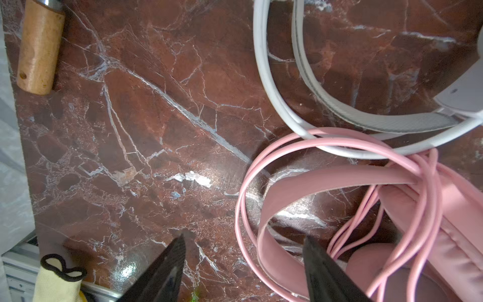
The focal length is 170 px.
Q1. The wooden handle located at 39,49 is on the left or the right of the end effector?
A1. left

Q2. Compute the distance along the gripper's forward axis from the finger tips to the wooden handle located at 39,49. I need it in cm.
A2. about 11.6cm

